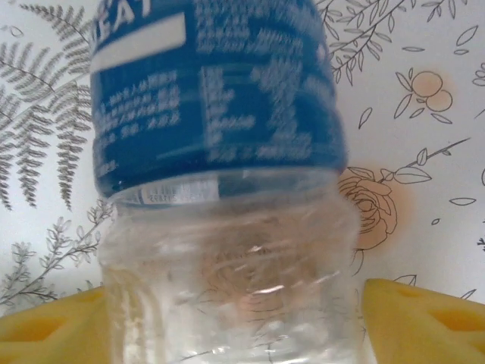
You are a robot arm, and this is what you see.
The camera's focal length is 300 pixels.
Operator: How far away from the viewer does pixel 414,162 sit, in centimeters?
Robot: 10 cm
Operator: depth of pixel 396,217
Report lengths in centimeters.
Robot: 10 cm
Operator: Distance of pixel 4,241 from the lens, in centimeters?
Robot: 13 cm
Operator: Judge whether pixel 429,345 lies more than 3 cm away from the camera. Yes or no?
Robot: Yes
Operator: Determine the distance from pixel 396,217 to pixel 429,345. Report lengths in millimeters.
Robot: 48 mm
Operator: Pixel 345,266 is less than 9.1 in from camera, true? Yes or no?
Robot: Yes
